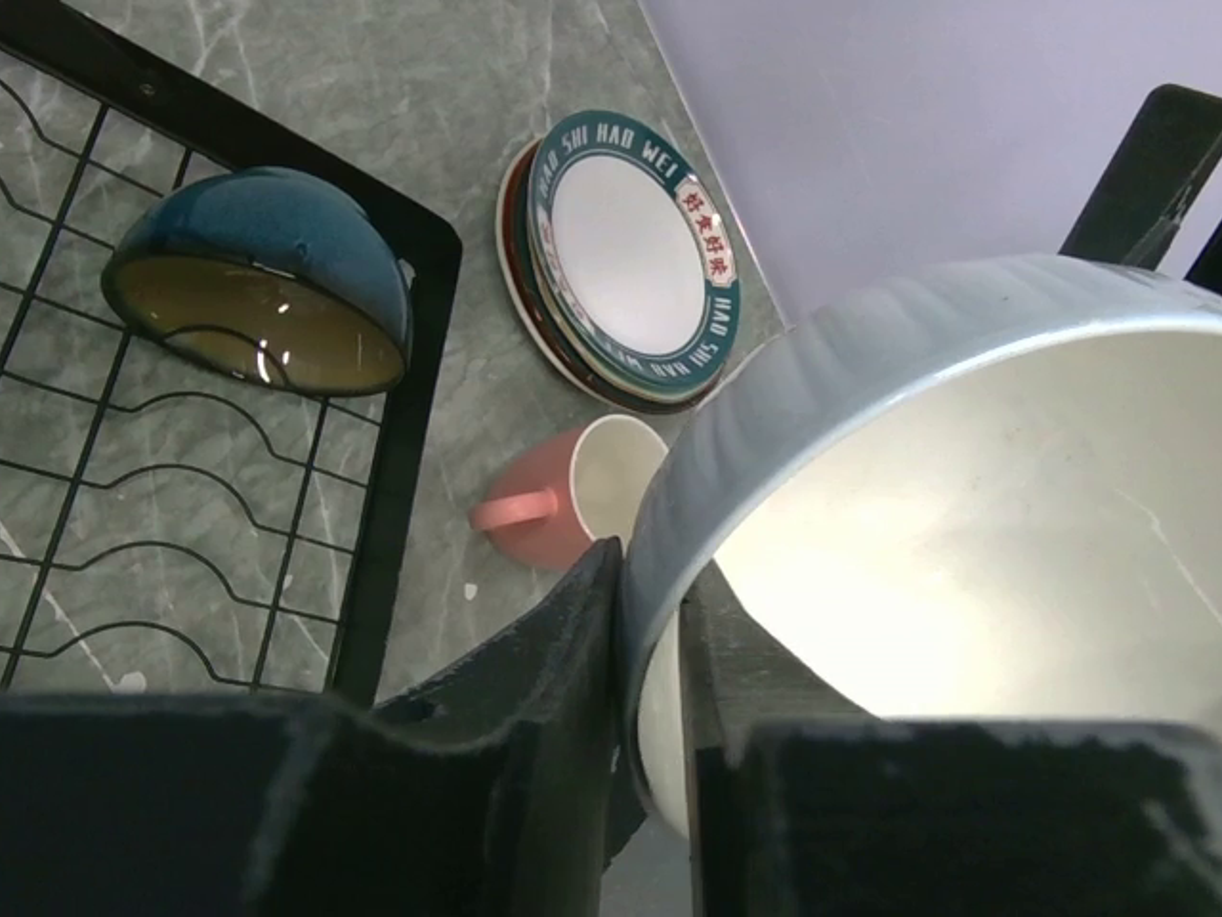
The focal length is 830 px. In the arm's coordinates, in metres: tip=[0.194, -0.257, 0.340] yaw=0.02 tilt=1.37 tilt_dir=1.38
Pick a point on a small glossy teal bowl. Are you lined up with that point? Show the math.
Small glossy teal bowl: pixel (252, 272)
Going straight down, the gripper lands at: (134, 689)
Error right in the picture ~ -0.027 m (measured in the arm's xy plane; from this camera angle, the point appears right of the landing spot)
Error up in the picture ~ 0.141 m
Picture right, in the arm's axes = (cos(yaw), sin(yaw)) = (cos(0.02), sin(0.02)) = (1.000, 0.020)
Picture up, in the arm's axes = (-sin(yaw), cos(yaw)) = (-0.020, 1.000)
Move = error right * picture right + error up * picture up = -0.027 * (1.000, 0.020) + 0.141 * (-0.020, 1.000) = (-0.030, 0.140) m
New position = tip + move = (0.194, -0.257) + (-0.030, 0.140) = (0.164, -0.117) m
Distance to move = sqrt((-0.030)**2 + 0.140**2) = 0.143 m
Lined up (within 0.02 m)? 0.143 >= 0.02, so no
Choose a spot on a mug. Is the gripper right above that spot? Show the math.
Mug: pixel (562, 501)
Going straight down, the gripper lands at: (134, 689)
Error right in the picture ~ 0.147 m
Error up in the picture ~ 0.102 m
Picture right, in the arm's axes = (cos(yaw), sin(yaw)) = (cos(0.02), sin(0.02)) = (1.000, 0.020)
Picture up, in the arm's axes = (-sin(yaw), cos(yaw)) = (-0.020, 1.000)
Move = error right * picture right + error up * picture up = 0.147 * (1.000, 0.020) + 0.102 * (-0.020, 1.000) = (0.145, 0.105) m
New position = tip + move = (0.194, -0.257) + (0.145, 0.105) = (0.339, -0.152) m
Distance to move = sqrt(0.145**2 + 0.105**2) = 0.179 m
Lined up (within 0.02 m)? 0.179 >= 0.02, so no
